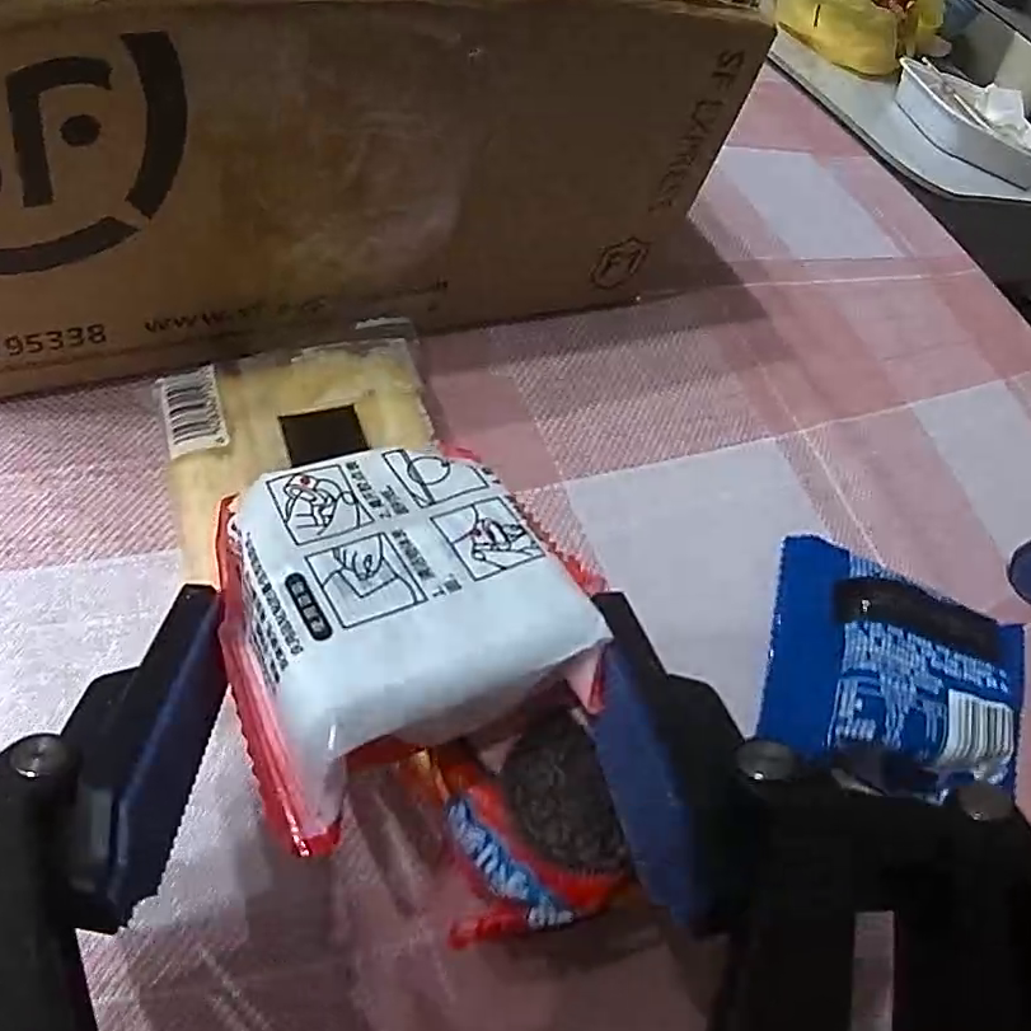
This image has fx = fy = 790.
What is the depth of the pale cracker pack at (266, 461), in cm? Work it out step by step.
True size: about 7.5 cm
Opposite edges: (168, 484), (431, 423)
Size in the image = sqrt((431 - 168)^2 + (484 - 423)^2) = 270 px
Distance = focal length * true size / size in the image = 790 * 7.5 / 270 = 21.9 cm
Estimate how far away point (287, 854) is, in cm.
16.1
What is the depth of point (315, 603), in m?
0.131
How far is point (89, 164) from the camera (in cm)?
17.1
